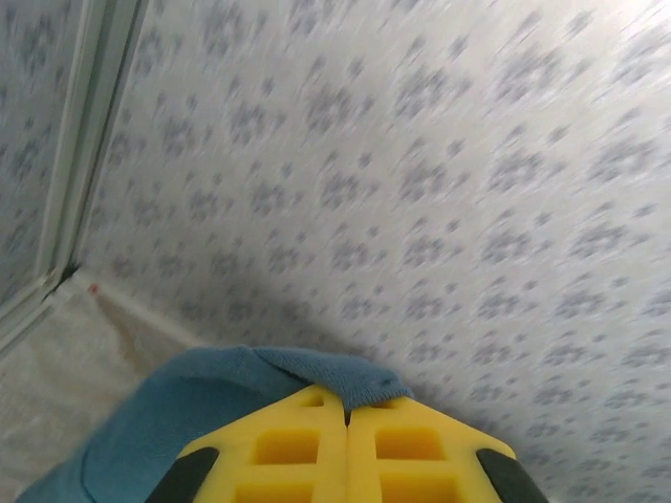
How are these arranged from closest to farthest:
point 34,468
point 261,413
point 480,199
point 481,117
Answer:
point 261,413 → point 481,117 → point 480,199 → point 34,468

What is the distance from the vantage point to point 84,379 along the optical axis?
1.692 feet

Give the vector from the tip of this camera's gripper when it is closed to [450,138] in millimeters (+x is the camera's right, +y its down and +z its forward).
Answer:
(99, -139, 284)

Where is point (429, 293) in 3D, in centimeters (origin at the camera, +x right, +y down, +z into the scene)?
(10.6, 5.0, 49.5)

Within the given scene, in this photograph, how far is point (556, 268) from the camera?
1.427 feet

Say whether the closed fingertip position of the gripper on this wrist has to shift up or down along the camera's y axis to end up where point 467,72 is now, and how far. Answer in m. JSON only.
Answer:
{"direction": "up", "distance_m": 0.185}

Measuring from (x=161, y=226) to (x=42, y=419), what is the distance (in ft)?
0.85

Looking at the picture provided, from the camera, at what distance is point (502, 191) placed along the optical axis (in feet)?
1.30

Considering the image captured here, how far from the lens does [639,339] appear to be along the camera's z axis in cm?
46.6

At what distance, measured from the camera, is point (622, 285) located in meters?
0.43

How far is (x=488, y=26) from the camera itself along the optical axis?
318mm

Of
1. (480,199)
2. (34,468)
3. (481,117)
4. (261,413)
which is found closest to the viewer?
(261,413)

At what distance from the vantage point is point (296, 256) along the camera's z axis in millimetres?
507

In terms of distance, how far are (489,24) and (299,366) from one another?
0.33 meters

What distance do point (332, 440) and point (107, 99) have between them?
462 millimetres

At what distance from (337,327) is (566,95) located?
381 millimetres

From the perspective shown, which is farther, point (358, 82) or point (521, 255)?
point (521, 255)

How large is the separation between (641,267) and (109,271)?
67.6 cm

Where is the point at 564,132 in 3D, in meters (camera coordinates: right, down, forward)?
(0.193, -0.103, 0.352)

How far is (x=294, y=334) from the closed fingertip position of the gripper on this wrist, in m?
0.52

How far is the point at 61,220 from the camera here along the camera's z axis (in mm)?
523

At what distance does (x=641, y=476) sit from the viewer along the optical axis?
62.0 centimetres

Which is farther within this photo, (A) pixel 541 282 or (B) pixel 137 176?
(B) pixel 137 176

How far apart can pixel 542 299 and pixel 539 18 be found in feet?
0.95

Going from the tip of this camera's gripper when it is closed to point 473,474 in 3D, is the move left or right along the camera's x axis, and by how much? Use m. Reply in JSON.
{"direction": "right", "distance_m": 0.017}

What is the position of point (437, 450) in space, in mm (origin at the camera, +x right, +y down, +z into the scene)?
(16, 32, 66)
